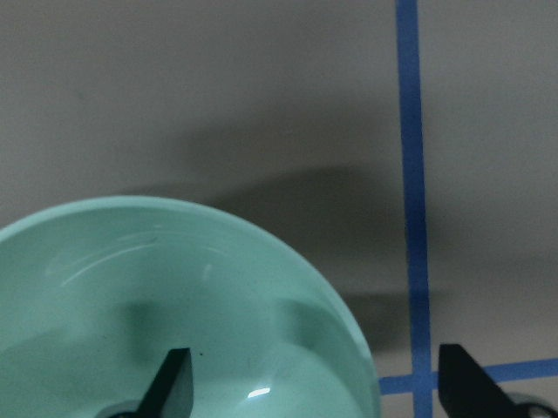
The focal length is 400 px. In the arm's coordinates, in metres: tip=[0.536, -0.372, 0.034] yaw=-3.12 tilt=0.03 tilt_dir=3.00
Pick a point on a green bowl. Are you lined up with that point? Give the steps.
Green bowl: pixel (113, 282)
Spot straight below the gripper: (308, 336)
Error right in the picture ~ -0.085 m
Error up in the picture ~ 0.026 m
Picture right, in the arm's axes = (cos(yaw), sin(yaw)) = (cos(-3.12), sin(-3.12)) = (-1.000, -0.022)
Picture up, in the arm's axes = (-sin(yaw), cos(yaw)) = (0.022, -1.000)
Move = error right * picture right + error up * picture up = -0.085 * (-1.000, -0.022) + 0.026 * (0.022, -1.000) = (0.086, -0.024) m
Goal = tip + move = (0.536, -0.372) + (0.086, -0.024) = (0.622, -0.396) m
Distance to move = sqrt(0.086**2 + (-0.024)**2) = 0.089 m
Lined up (within 0.02 m)? 0.089 >= 0.02, so no
